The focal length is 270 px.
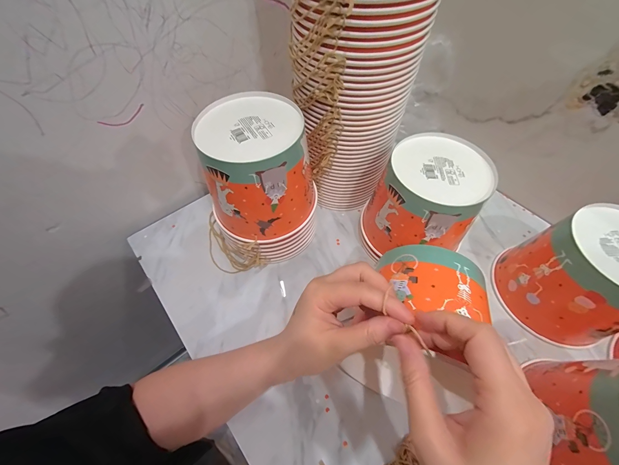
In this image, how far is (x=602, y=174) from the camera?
39.6 centimetres

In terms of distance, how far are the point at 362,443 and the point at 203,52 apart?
0.538 metres

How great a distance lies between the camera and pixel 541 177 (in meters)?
0.460

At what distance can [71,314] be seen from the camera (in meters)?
0.532

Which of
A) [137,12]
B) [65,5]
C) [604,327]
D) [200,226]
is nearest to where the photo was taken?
[65,5]

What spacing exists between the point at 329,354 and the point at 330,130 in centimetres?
27.4

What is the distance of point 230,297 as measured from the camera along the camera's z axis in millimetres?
414

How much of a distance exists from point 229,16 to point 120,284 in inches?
20.68

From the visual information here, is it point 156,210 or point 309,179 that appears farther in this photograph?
point 156,210

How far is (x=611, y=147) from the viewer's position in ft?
1.227

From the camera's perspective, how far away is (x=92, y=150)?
14.43 inches

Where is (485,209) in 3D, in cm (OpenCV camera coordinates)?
(32.7, -4.3, 50.4)

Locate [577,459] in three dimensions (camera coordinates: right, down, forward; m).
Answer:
(0.249, 0.210, 0.251)

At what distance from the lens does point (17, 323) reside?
46.9cm

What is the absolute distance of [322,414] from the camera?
13.18 inches

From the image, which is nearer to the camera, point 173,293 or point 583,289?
point 583,289

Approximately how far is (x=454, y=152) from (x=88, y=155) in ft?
1.624

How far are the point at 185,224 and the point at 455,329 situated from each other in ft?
1.477

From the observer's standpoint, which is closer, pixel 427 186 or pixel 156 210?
pixel 427 186

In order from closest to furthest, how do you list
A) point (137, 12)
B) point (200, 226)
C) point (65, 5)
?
point (65, 5), point (137, 12), point (200, 226)

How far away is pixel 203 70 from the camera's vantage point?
384mm

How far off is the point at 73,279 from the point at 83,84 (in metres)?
0.344

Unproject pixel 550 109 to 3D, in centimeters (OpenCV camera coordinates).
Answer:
(35.8, -18.3, 40.3)
